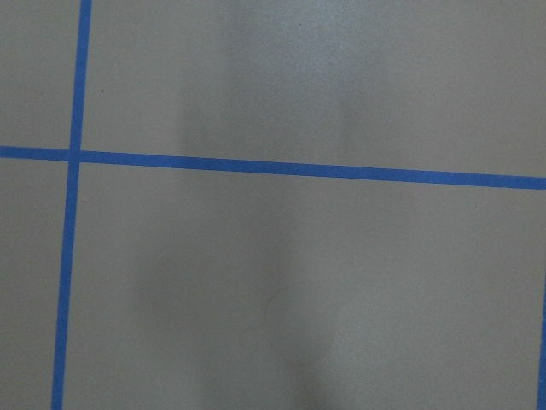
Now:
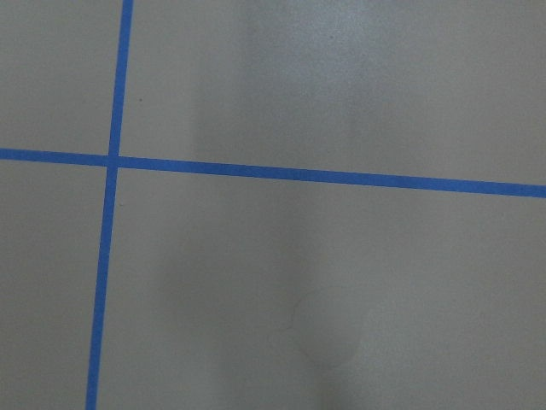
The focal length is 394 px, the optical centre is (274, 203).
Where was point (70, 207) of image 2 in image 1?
[30, 205]
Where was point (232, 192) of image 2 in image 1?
[200, 187]
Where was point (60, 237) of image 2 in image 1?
[20, 236]
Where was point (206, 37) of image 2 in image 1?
[171, 25]
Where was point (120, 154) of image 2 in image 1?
[82, 148]
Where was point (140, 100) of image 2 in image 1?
[102, 91]
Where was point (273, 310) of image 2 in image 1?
[243, 308]
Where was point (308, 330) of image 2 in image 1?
[280, 328]
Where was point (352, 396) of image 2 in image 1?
[325, 394]
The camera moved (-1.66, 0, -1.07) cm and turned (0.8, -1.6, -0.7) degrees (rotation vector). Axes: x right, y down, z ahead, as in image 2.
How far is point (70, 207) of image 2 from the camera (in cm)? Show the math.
Match in image 1: (30, 205)
Lens distortion: small
Without the rotation = (30, 205) rotated by (-0.8, 1.6, 0.7) degrees = (45, 208)
Parallax in x = 45 − 70 = -25 px
Pixels from centre = 45 − 274 = -229 px
Depth = (focal length × move right − pixels from centre × move ahead) ÷ parallax = (394 × (-1.66) − (-229) × (-1.07)) ÷ (-25) = (-654.04 − 245.03) ÷ (-25) = -899.07 ÷ (-25) = 36.0 cm
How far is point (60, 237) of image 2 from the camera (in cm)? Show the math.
Match in image 1: (20, 236)
Lens distortion: small
Without the rotation = (20, 236) rotated by (-0.8, 1.6, 0.7) degrees = (35, 238)
Parallax in x = 35 − 60 = -25 px
Pixels from centre = 35 − 274 = -239 px
Depth = (focal length × move right − pixels from centre × move ahead) ÷ parallax = (394 × (-1.66) − (-239) × (-1.07)) ÷ (-25) = (-654.04 − 255.73) ÷ (-25) = -909.77 ÷ (-25) = 36.4 cm
